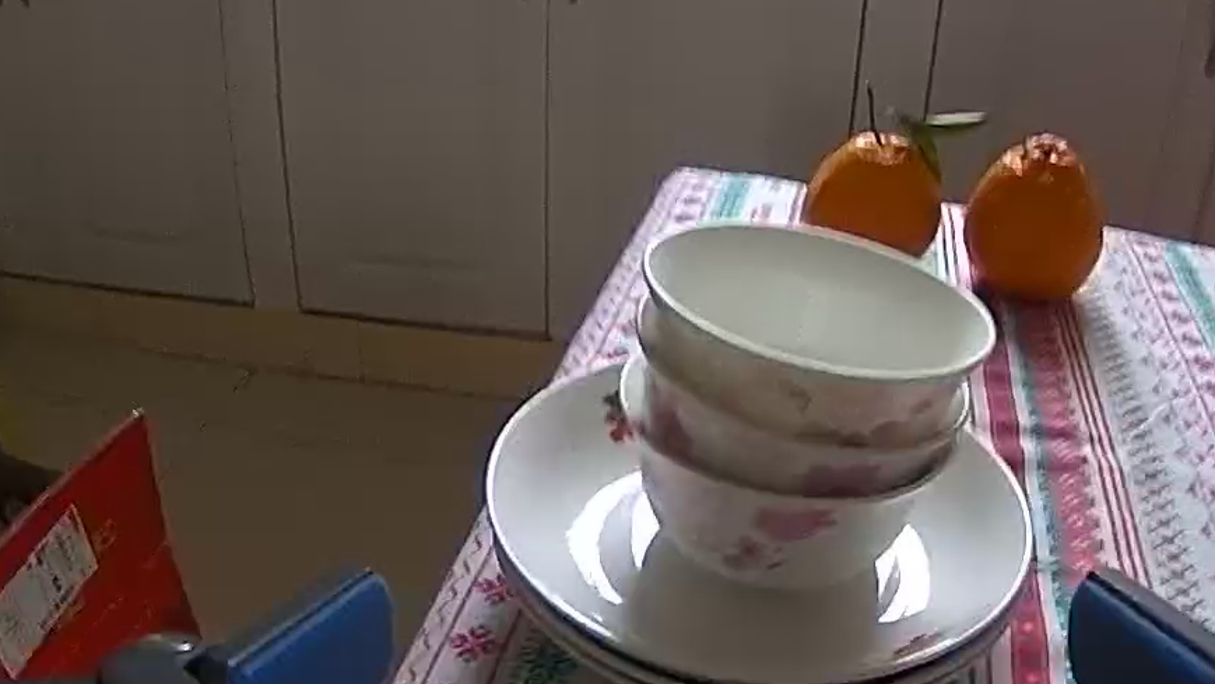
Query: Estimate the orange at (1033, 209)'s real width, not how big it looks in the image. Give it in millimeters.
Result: 78 mm.
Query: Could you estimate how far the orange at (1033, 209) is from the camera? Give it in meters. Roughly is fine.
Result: 0.56 m.
